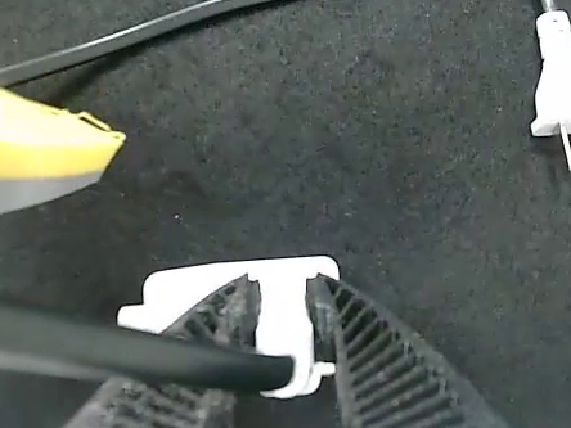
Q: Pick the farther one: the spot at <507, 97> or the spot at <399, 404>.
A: the spot at <507, 97>
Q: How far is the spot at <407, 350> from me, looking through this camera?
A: 103 mm
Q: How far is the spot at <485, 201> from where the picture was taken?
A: 174 mm
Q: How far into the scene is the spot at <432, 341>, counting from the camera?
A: 166 mm
